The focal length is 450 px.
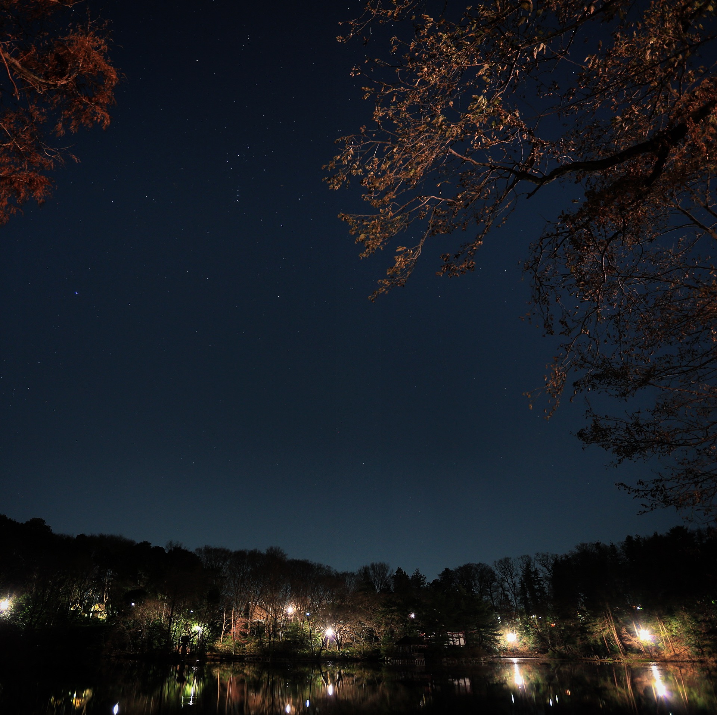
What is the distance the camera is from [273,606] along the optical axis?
124 feet

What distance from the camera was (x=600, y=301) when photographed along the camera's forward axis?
6.11 meters

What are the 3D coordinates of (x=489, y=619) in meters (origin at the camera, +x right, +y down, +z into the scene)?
(11.28, 22.60, 38.50)

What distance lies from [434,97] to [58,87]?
4808 millimetres

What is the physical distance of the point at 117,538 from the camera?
161ft

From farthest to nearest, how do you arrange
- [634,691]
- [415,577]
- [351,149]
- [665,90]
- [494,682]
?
[415,577] → [494,682] → [634,691] → [351,149] → [665,90]

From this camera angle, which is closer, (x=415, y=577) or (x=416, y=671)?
(x=416, y=671)

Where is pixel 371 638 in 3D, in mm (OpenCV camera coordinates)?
(1250, 26506, 42156)

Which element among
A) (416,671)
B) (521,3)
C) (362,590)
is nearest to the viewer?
(521,3)

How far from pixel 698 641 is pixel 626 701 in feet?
64.7

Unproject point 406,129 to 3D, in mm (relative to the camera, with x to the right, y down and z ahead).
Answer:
(573, -2742, 5375)

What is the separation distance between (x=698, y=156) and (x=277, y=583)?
136 feet

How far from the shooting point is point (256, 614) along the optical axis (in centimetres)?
3844

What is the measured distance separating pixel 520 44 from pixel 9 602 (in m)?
35.6

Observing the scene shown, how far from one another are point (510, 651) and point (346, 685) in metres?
30.4

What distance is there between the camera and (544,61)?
4715 mm

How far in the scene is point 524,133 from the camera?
17.0 feet

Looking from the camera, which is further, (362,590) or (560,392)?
(362,590)

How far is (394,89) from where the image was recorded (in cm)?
527

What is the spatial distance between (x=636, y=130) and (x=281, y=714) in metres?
17.5

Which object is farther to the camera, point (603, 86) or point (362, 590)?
point (362, 590)

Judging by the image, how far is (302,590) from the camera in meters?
39.5

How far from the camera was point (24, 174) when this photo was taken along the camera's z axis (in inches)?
235
